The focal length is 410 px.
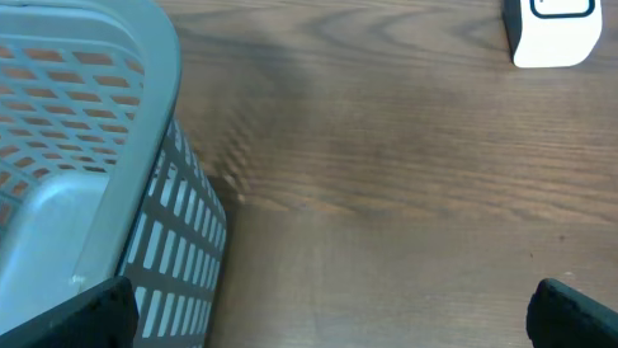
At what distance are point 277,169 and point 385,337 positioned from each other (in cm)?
21.3

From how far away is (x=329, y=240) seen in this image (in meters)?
0.446

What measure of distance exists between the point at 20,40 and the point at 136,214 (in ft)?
0.532

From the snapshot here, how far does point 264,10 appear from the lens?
1.870 ft

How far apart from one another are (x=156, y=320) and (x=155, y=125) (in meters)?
0.150

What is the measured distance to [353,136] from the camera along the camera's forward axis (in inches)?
19.16

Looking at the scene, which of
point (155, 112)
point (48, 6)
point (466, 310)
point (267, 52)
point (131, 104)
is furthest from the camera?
point (267, 52)

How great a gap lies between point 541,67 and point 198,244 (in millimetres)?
450

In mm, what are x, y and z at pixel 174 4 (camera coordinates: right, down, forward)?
(-193, -244, 591)

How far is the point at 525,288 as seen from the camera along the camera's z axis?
0.407 meters

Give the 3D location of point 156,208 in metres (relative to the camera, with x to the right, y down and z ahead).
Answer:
(-0.088, 0.020, 0.244)

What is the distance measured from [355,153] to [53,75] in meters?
0.301

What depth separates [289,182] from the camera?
1.558 feet

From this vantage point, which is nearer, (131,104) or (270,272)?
(131,104)

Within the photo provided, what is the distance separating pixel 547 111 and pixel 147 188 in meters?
0.464

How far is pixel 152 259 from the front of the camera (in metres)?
0.253

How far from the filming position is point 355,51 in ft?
1.738

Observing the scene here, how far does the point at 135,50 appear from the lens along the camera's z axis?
0.221 metres

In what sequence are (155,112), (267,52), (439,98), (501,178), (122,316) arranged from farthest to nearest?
(267,52) > (439,98) > (501,178) > (155,112) > (122,316)

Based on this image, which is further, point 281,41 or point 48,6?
point 281,41

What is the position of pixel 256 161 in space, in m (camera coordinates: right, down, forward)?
(-0.060, -0.015, 0.489)

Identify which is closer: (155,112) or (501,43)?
(155,112)

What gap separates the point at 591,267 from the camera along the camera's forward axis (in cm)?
40.6
